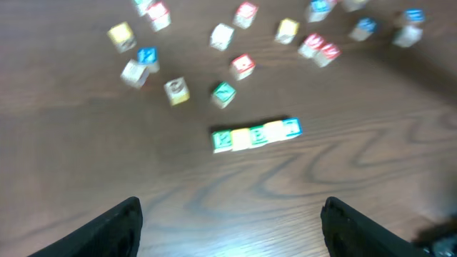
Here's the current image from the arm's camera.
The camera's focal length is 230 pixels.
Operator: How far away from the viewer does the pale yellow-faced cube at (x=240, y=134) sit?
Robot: 15 inches
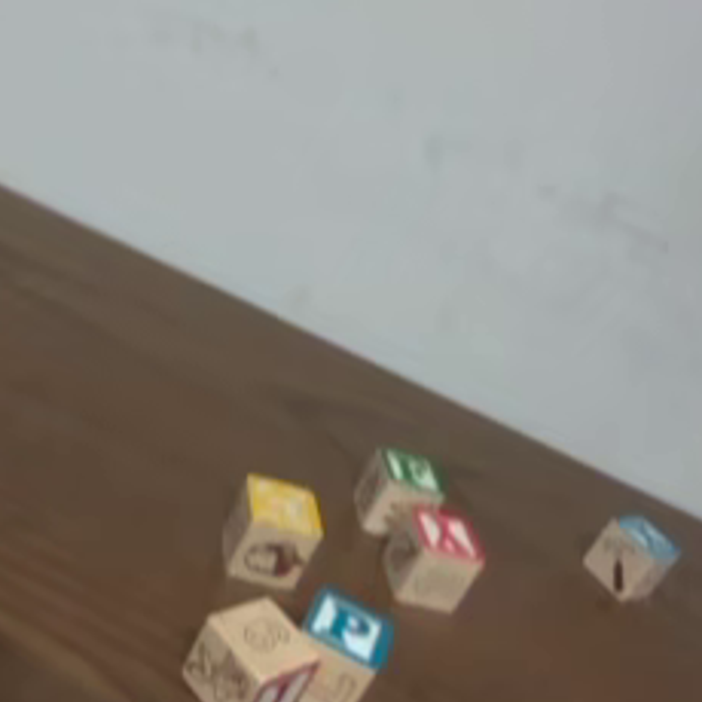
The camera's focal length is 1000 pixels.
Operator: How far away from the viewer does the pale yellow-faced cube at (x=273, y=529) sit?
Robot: 15 inches
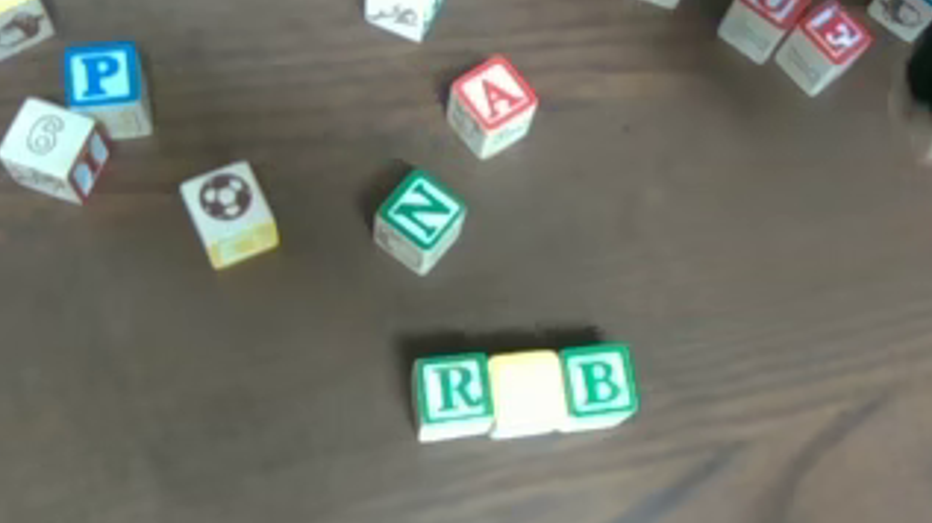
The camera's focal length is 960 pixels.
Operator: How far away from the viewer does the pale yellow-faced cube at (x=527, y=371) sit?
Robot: 16 inches
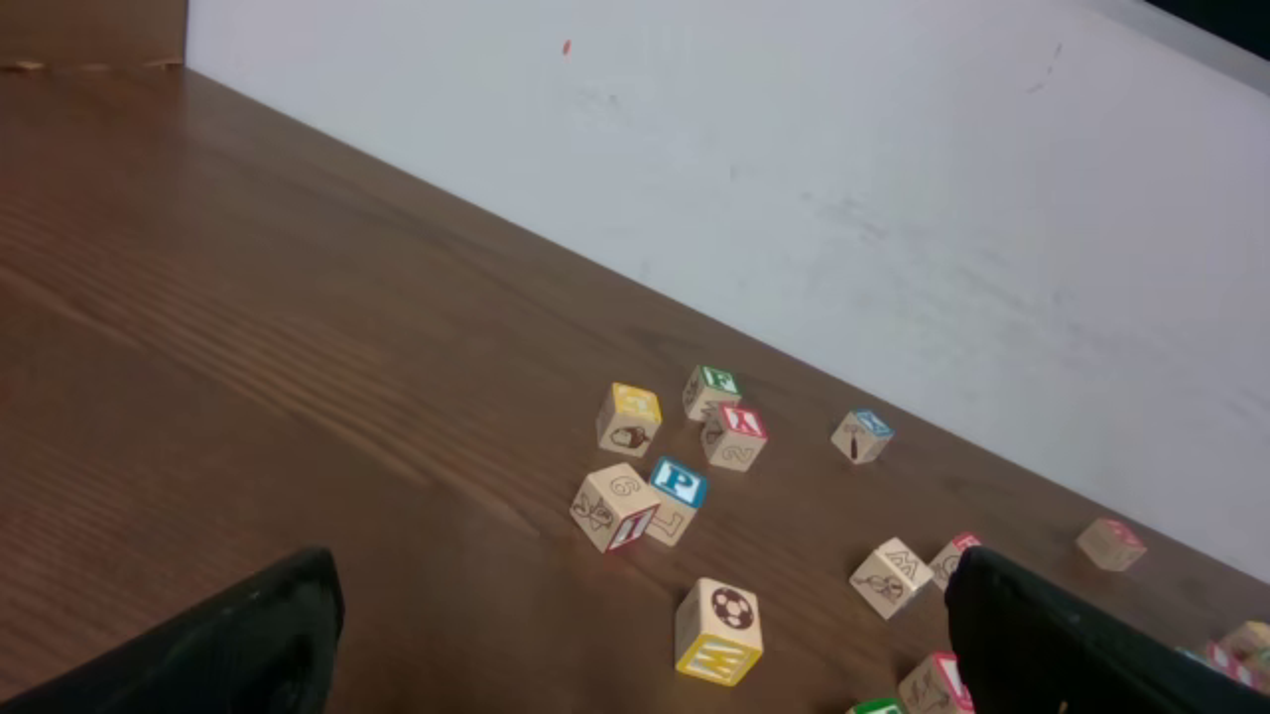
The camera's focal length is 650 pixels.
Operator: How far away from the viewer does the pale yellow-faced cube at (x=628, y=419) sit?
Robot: 15 inches
